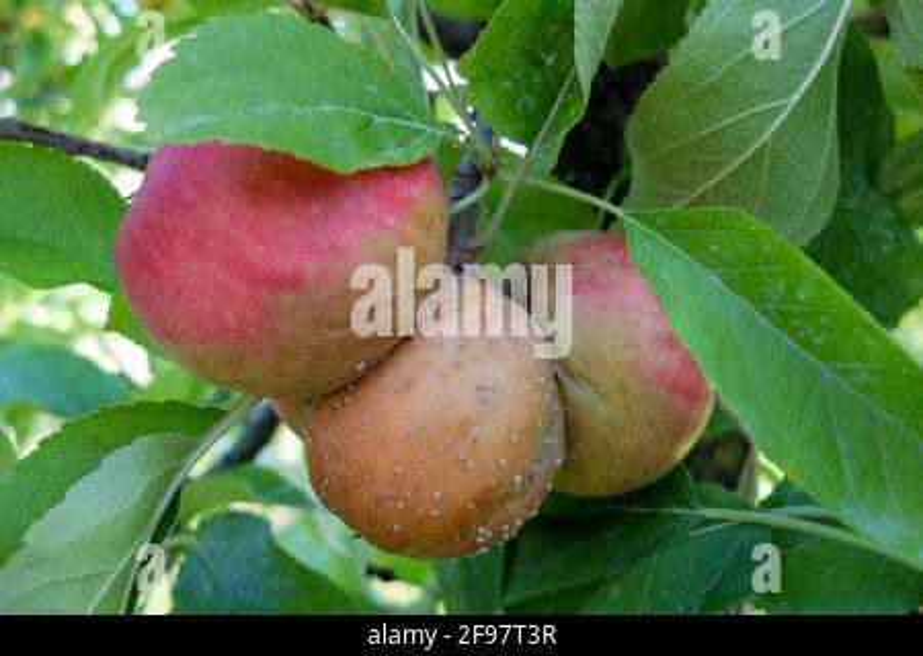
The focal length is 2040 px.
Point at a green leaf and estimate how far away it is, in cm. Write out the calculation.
Location: (288, 95)
Endpoints: (156, 72), (444, 130)
Size in the image = sqrt((444 - 156)**2 + (130 - 72)**2) = 294 px
Real size ~ 6.4 cm
Depth = focal length * real size / size in the image = 2040 * 6.4 / 294 = 44.4 cm
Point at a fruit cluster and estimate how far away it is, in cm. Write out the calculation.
Location: (409, 394)
Endpoints: (126, 222), (671, 464)
Size in the image = sqrt((671 - 126)**2 + (464 - 222)**2) = 596 px
Real size ~ 14.0 cm
Depth = focal length * real size / size in the image = 2040 * 14.0 / 596 = 47.9 cm
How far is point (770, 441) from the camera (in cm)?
46.5
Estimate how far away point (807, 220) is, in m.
0.559
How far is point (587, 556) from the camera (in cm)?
60.2
